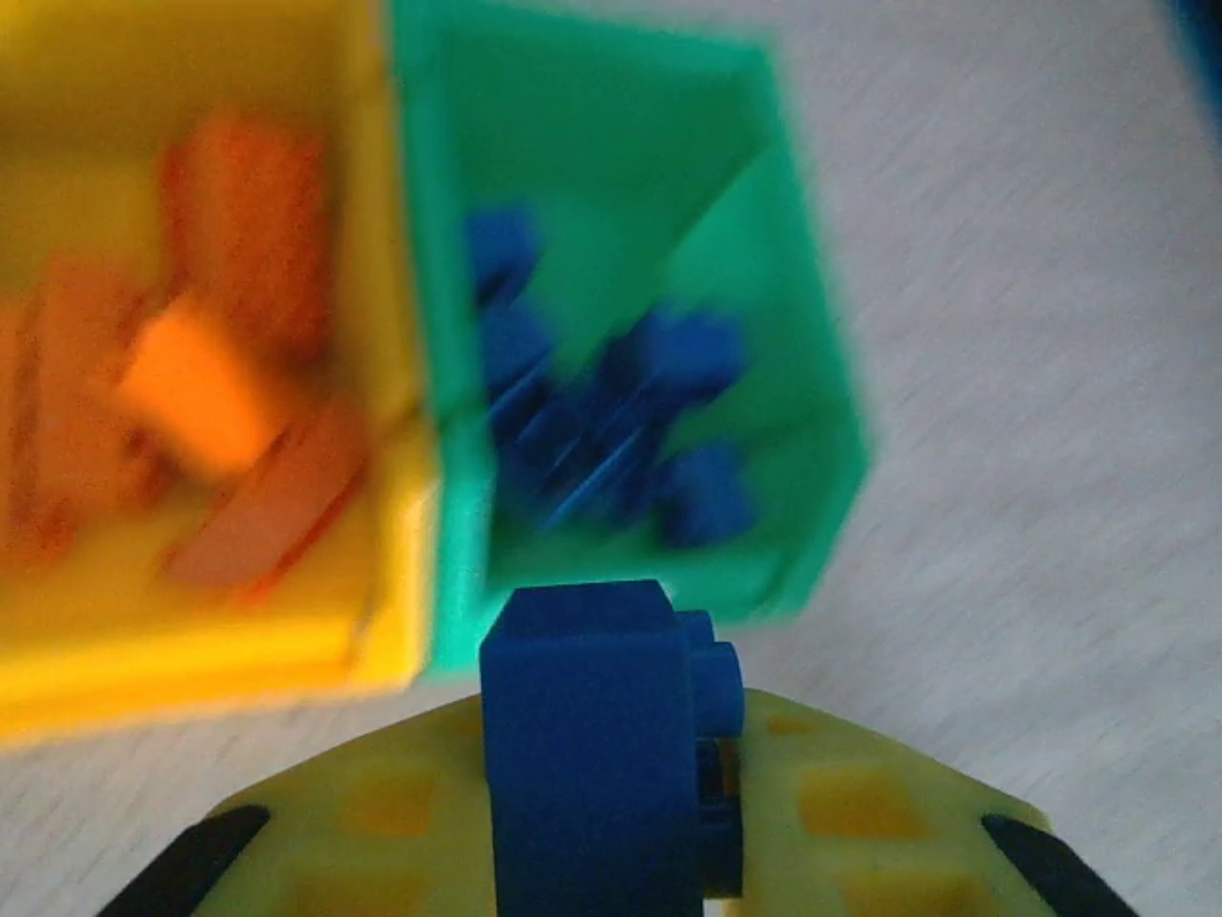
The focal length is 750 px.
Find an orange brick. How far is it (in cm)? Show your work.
Location: (243, 186)
Edge pixels: (167, 235), (327, 235)
Size in the image = 327 − 167 = 160 px
Physical size ≈ 4.6 cm
Distance = focal length × physical size ÷ size in the image = 750 × 4.6 ÷ 160 = 21.6 cm
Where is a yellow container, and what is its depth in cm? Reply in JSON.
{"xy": [104, 77], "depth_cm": 19.8}
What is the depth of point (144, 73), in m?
0.20
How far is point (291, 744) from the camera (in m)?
0.21
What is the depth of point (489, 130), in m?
0.24
